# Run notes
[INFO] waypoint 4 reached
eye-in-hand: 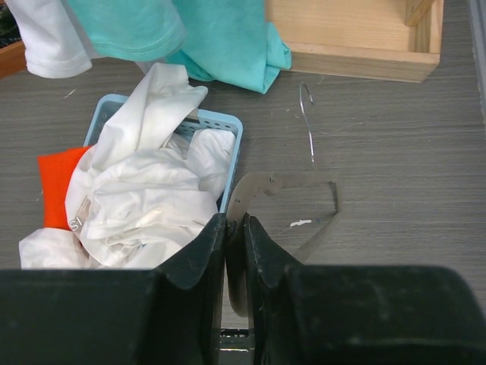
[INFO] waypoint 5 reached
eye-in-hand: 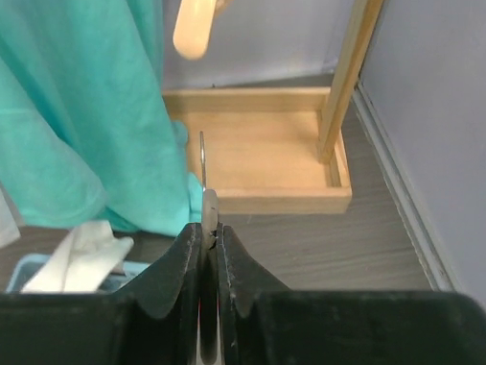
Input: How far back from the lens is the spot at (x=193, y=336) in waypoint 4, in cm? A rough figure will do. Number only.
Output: 6
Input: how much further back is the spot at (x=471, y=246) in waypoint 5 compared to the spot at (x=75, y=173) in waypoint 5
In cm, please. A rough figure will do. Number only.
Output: 23
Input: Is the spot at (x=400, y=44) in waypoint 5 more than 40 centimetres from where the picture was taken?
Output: Yep.
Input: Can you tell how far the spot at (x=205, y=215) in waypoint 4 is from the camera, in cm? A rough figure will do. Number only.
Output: 34
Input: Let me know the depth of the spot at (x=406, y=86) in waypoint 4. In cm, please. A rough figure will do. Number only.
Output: 47
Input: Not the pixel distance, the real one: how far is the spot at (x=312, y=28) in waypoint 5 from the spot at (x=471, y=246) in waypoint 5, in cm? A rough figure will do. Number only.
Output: 47
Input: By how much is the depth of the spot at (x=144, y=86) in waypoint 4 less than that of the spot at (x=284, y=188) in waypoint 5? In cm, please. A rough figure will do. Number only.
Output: 20
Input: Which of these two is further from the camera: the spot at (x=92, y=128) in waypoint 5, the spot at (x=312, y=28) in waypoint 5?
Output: spot at (x=312, y=28) in waypoint 5
